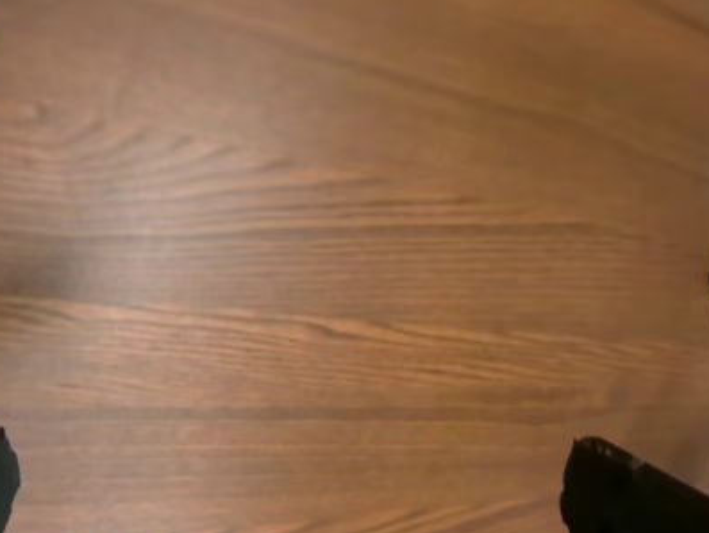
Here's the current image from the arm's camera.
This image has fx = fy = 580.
Depth reading at the surface at [456, 136]? Answer in a sentence. Answer: The depth is 0.534 meters.
What's the spatial distance between the surface at [693, 185] and the surface at [88, 133]? Answer in a sentence. Answer: I get 0.687 meters.
Is it more than 0.6 meters from the camera to the surface at [222, 99]? True or false? Answer: false
Which has more distance from the camera: the surface at [0, 22] or the surface at [279, 526]? Answer in a sentence. Answer: The surface at [279, 526] is further away.
